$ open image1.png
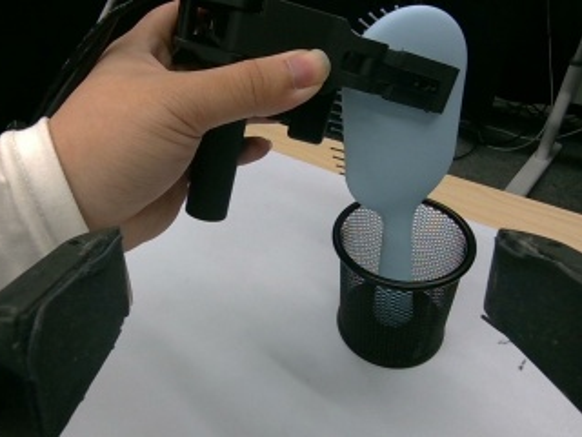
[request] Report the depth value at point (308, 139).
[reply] Around 7.9 in.
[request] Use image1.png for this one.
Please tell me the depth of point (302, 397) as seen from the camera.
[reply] Around 11.1 in.
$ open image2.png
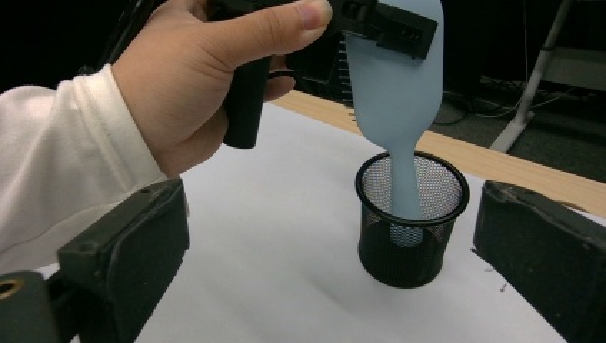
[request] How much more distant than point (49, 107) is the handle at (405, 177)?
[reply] Around 4.3 in deeper.
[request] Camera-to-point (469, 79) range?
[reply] Estimated at 59.1 in.
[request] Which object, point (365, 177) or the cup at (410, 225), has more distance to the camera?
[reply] I think point (365, 177).
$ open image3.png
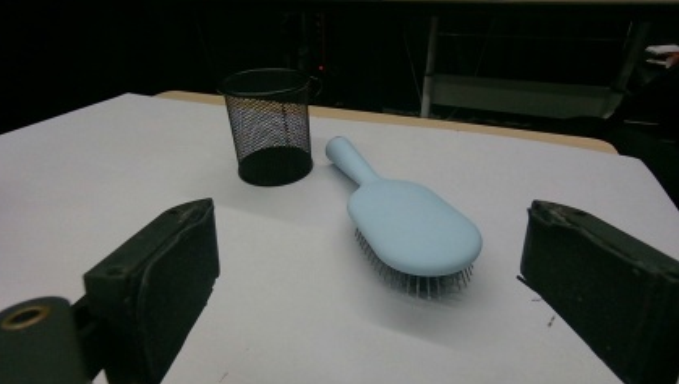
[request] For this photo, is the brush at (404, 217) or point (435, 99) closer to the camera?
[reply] Pretty sure it's the brush at (404, 217).
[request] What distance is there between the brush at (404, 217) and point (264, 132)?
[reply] The distance is about 6.3 in.
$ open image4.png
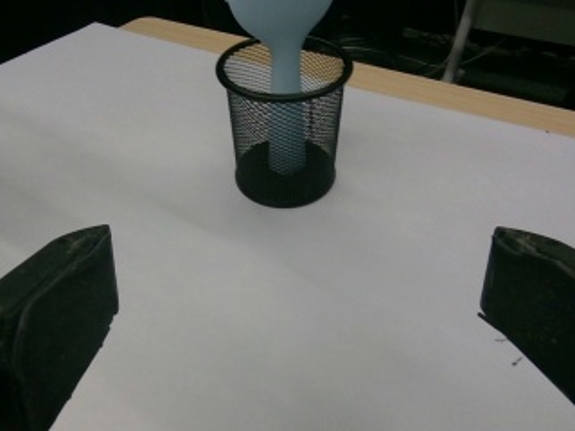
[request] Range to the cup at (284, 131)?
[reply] Maybe 9.8 in.
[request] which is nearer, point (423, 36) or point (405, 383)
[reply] Point (405, 383) is the nearer one.
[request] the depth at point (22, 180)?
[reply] Maybe 12.8 in.
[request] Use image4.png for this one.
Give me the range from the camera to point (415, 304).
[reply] Around 9.7 in.
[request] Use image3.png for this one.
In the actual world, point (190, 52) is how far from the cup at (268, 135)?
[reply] Roughly 57.9 in.
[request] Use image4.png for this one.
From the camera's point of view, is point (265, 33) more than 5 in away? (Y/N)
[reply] Y
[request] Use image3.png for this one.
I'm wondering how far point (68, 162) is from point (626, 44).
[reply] It comes to 83.0 in.
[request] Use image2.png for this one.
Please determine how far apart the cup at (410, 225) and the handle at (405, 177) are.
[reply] They're about 1.7 in apart.
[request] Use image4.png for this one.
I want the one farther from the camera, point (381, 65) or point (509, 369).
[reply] That's point (381, 65).
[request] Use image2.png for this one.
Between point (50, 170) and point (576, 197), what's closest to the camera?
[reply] The nearer one is point (50, 170).
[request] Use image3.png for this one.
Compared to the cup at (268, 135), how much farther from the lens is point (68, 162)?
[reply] 3.6 in, approximately.
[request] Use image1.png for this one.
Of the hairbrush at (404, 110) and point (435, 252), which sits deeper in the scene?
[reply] Probably point (435, 252).
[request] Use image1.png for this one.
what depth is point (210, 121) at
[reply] Looks like 6.2 in.
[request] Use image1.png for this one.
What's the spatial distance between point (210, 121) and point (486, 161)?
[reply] Roughly 65.4 in in a straight line.
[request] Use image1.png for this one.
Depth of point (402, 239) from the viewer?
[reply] That's 10.2 in.
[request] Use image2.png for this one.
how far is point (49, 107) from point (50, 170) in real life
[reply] Close to 1.2 in.
